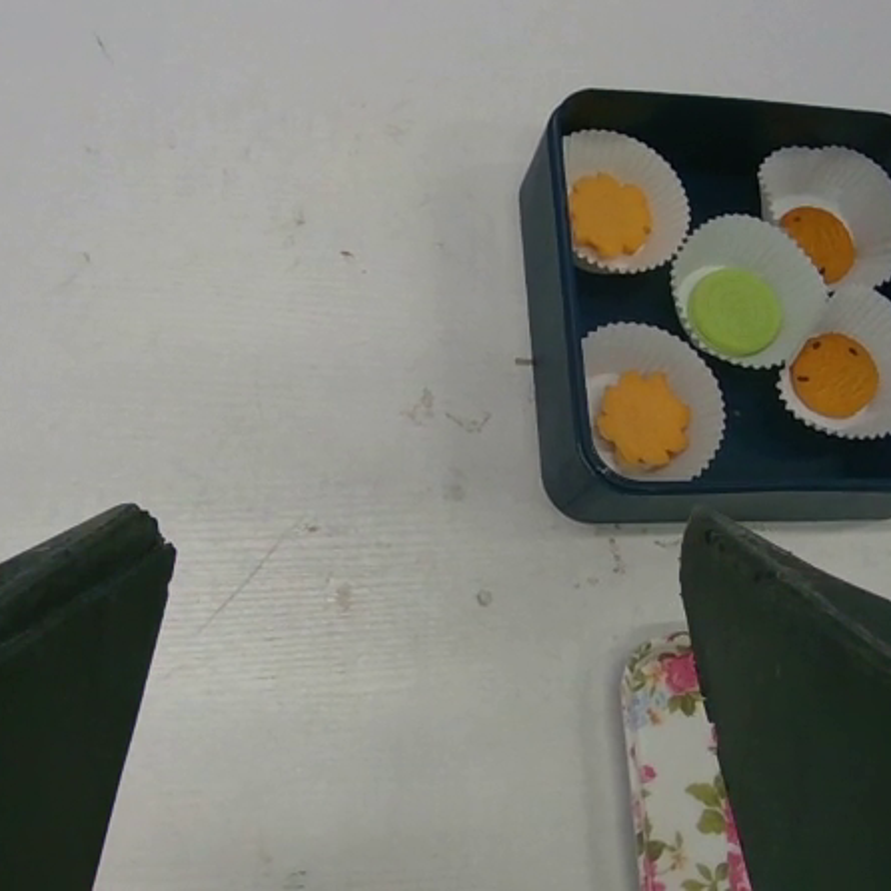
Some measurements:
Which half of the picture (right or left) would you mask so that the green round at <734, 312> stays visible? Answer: Left.
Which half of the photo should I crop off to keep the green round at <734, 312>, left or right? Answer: Left.
